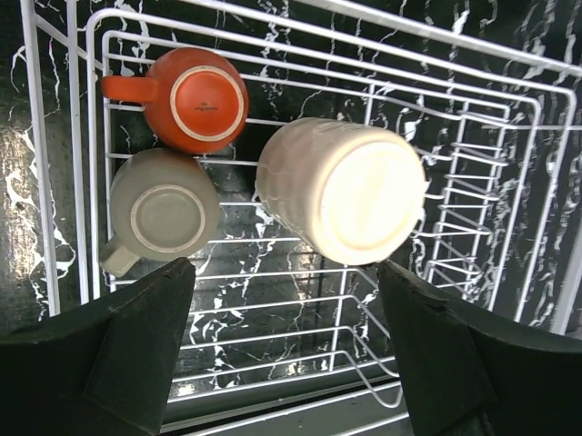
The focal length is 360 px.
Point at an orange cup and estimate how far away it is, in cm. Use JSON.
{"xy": [193, 94], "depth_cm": 18.1}
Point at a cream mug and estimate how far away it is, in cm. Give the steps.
Pixel: (165, 208)
Edges: (112, 219), (213, 189)
Span in pixels = √((213 − 112)² + (219 − 189)²) = 105 px
True span ≈ 5.7 cm
Depth = focal length × true span / span in pixels = 360 × 5.7 / 105 = 19.5 cm
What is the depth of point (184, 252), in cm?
20.6
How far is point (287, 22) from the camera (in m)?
0.202
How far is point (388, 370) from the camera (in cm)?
37.8
